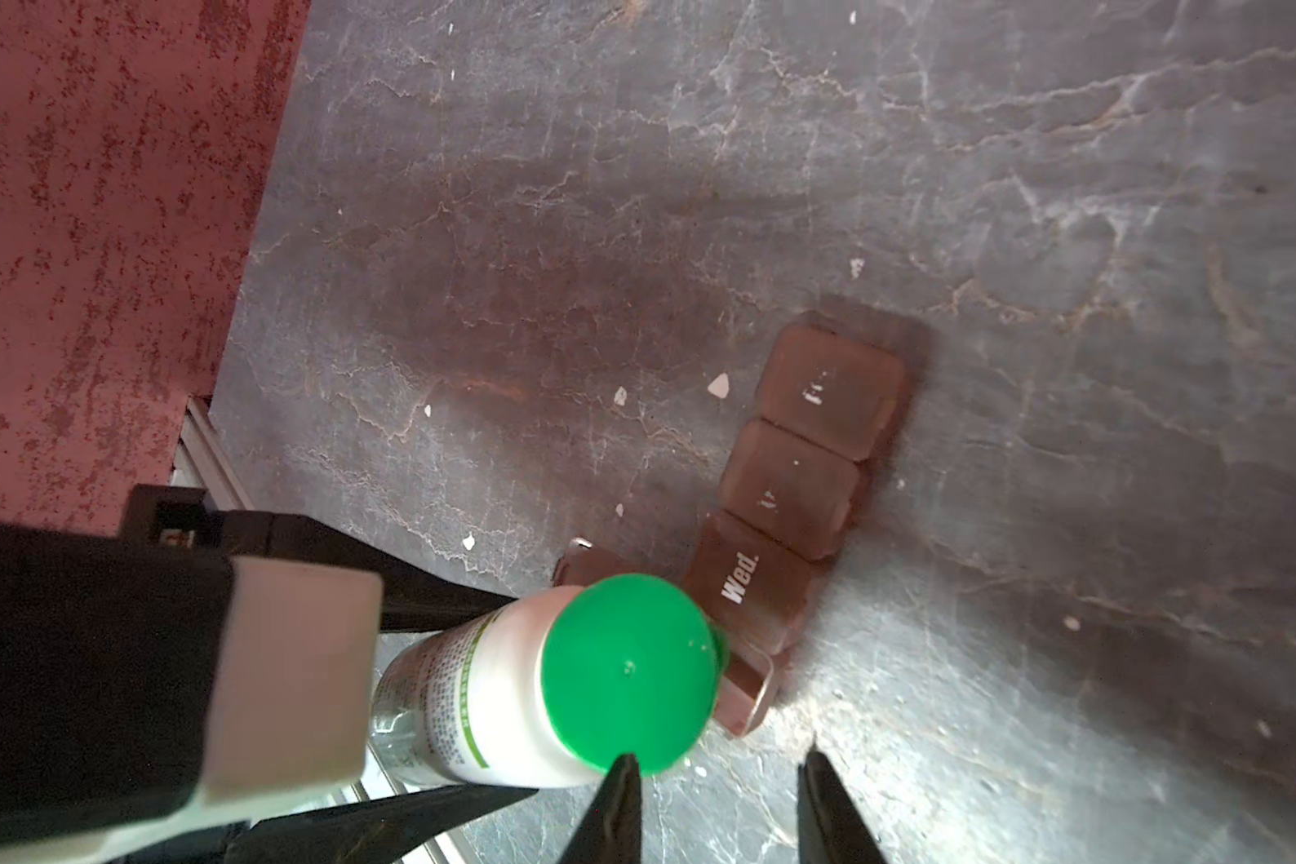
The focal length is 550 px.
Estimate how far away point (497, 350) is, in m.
0.277
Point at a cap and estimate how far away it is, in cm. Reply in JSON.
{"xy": [627, 670], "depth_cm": 11.8}
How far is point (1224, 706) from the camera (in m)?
0.123
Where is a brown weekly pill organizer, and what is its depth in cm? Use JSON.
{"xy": [792, 499], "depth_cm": 15.8}
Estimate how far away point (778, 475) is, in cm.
16.1
